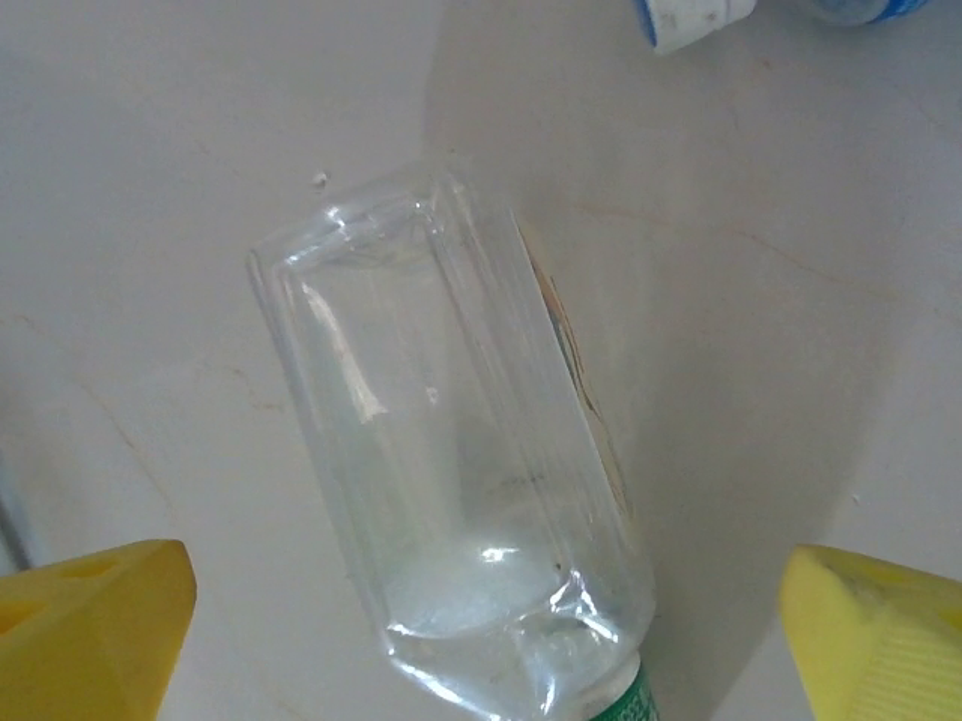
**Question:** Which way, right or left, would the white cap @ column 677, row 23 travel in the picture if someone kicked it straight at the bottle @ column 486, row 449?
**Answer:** left

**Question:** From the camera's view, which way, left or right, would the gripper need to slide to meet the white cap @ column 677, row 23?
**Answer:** right

